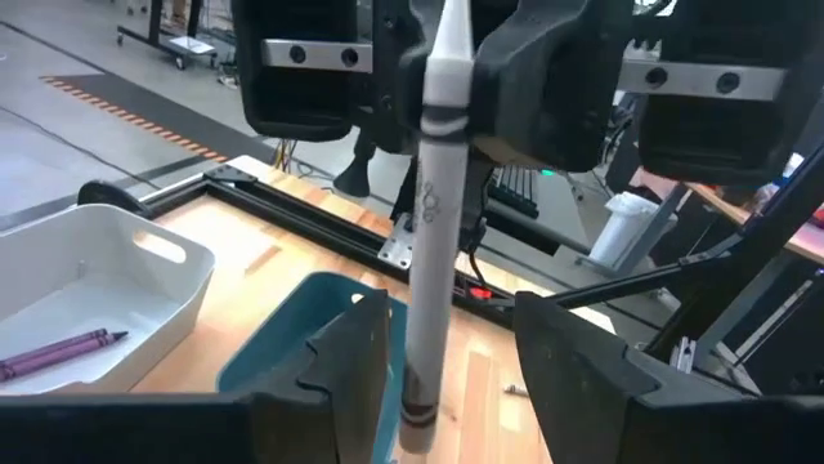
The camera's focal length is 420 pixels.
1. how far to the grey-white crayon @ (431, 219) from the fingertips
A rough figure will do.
4 centimeters from the fingertips.
